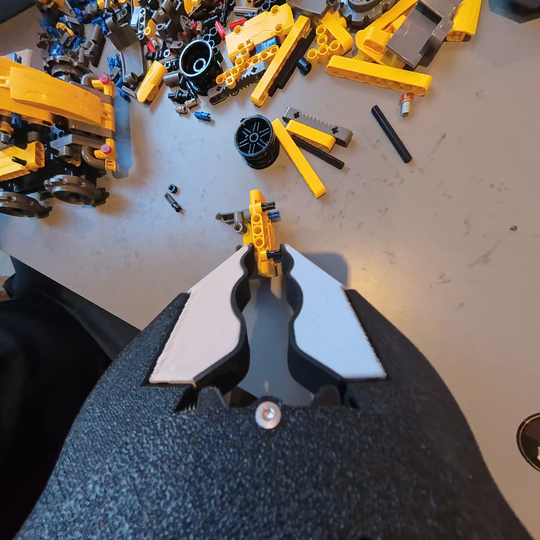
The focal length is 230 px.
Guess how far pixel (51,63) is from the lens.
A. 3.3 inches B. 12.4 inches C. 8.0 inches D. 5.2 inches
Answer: C
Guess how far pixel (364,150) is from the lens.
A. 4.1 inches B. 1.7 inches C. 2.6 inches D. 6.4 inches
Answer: D
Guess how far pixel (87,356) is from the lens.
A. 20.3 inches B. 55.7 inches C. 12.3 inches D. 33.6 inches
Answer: C
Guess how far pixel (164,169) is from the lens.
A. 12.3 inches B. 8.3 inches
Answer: B
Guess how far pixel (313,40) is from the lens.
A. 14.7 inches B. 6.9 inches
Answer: B
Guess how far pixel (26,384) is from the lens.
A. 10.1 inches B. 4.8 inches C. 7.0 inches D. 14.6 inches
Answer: A
